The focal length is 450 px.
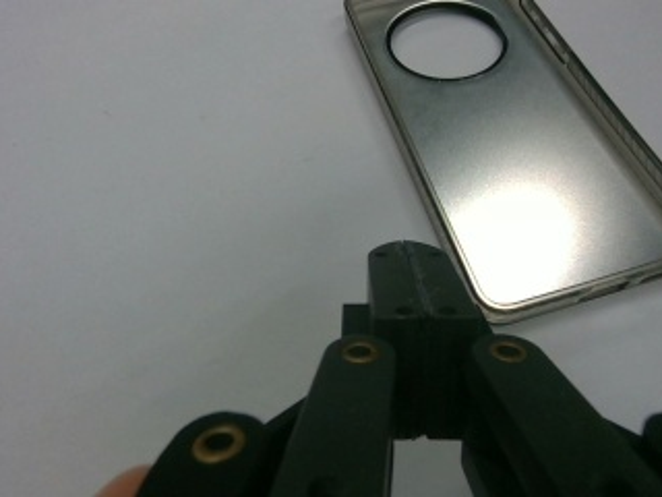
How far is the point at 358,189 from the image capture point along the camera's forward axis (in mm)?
164

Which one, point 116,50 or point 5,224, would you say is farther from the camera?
point 116,50

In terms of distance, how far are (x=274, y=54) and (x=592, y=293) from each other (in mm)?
169

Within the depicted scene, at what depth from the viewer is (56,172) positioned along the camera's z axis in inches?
7.31

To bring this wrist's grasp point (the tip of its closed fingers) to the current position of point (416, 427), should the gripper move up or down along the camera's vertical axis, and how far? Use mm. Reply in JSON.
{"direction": "down", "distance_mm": 19}

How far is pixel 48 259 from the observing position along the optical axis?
163 millimetres

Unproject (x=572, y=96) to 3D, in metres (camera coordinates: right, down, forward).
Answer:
(0.099, -0.062, 0.176)

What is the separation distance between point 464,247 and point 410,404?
0.09 meters

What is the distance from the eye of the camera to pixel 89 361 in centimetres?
14.1

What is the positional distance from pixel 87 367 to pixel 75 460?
26mm

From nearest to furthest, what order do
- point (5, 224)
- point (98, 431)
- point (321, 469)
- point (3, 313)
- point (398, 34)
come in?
1. point (321, 469)
2. point (98, 431)
3. point (3, 313)
4. point (5, 224)
5. point (398, 34)

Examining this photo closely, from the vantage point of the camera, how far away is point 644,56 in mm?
182

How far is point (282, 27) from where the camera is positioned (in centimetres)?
22.2

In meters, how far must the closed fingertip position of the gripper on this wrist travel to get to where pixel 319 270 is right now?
0.04

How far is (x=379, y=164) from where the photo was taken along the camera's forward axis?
169 mm

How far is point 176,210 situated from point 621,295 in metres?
0.15

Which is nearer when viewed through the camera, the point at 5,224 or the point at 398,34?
the point at 5,224

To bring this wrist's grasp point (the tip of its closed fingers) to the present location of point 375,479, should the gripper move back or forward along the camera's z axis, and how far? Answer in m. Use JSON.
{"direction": "back", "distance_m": 0.071}

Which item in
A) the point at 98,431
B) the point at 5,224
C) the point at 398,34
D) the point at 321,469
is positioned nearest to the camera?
the point at 321,469

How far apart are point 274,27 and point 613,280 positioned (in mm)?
189

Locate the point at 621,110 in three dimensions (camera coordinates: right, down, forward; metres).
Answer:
(0.116, -0.055, 0.168)

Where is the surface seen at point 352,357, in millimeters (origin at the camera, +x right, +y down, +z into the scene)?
(3, 13, 56)

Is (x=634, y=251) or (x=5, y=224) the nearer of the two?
(x=634, y=251)

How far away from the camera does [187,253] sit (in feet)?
0.52

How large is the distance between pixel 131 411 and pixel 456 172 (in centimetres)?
13.0

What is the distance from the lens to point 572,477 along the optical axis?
4.0 cm

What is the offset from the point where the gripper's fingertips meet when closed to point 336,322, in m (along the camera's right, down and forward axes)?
(-0.017, 0.015, 0.026)
